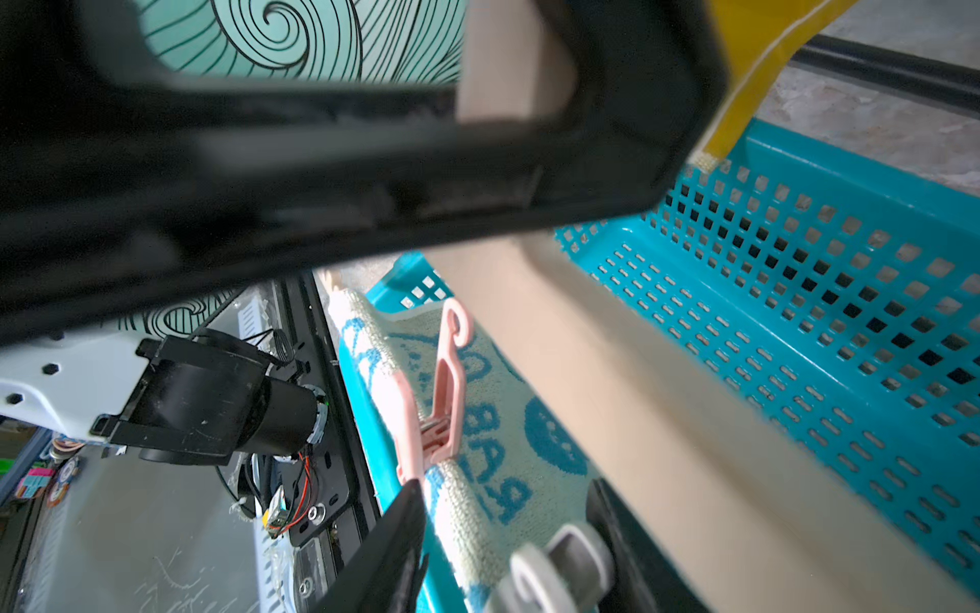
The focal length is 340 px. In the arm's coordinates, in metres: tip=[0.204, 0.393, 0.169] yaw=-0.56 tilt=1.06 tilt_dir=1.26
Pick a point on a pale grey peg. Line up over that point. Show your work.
Pale grey peg: at (557, 562)
Spot straight below the gripper: (600, 516)
Error right in the picture: about 0.020 m, ignoring height (the point only appears left of the landing spot because of the viewpoint)
Error up in the picture: about -0.011 m
Picture right, in the arm's axes = (cos(yaw), sin(yaw)) = (cos(-0.56), sin(-0.56)) = (0.847, -0.531)
Picture up, in the arm's axes = (-sin(yaw), cos(yaw)) = (0.531, 0.847)
Move = error right * picture right + error up * picture up = 0.020 * (0.847, -0.531) + (-0.011) * (0.531, 0.847) = (0.011, -0.020) m
Target = tip + move = (0.204, 0.393) + (0.011, -0.020) = (0.215, 0.373) m
Length of the move = sqrt(0.011^2 + (-0.020)^2) = 0.023 m
Lined up before the move (within 0.02 m)? 0.023 >= 0.02, so no
